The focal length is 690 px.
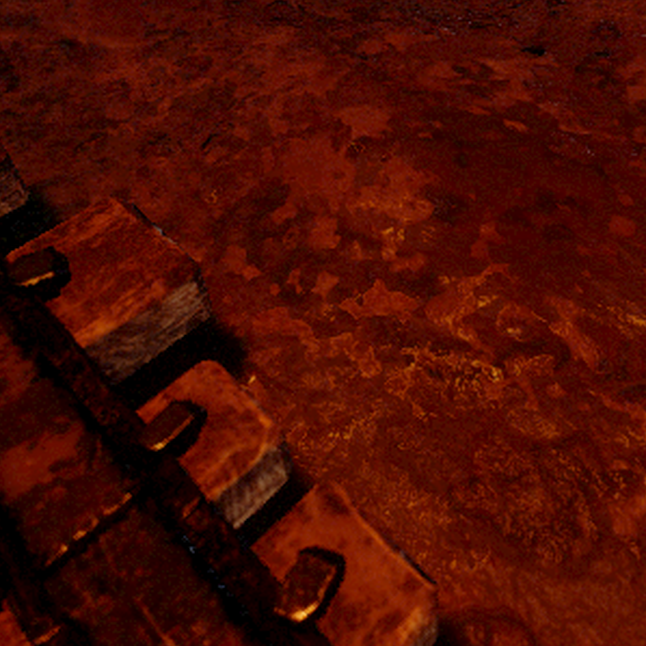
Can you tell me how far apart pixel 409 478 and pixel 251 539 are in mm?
205

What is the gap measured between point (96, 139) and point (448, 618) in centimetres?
117

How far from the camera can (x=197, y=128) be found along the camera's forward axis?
146 cm

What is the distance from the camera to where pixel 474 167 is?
1163mm

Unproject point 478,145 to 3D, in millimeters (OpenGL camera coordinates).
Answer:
(278, 317, -1176)

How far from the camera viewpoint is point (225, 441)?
70 cm

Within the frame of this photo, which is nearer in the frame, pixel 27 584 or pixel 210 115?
pixel 27 584

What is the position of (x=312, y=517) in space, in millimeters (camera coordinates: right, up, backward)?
(-5, -161, -653)

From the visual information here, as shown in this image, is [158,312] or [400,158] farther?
[400,158]

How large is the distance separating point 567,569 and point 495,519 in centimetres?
9

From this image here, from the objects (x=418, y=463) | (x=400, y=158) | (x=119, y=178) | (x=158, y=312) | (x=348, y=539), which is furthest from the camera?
(x=119, y=178)

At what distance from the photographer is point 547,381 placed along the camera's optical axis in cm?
93

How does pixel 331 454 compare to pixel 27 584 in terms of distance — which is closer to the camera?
pixel 27 584

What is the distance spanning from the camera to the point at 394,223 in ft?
3.74

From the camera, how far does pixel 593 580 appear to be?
81 centimetres

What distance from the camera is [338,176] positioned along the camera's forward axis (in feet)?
4.04

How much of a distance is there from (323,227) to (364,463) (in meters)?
0.43

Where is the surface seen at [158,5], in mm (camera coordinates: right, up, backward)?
(-439, 849, -1774)

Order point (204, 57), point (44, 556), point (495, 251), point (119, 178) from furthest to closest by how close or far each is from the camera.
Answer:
point (204, 57) → point (119, 178) → point (495, 251) → point (44, 556)

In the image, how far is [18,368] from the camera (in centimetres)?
67

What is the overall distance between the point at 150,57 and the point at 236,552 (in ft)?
4.50

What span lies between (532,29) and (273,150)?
2.27ft

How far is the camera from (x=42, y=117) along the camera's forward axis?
159cm
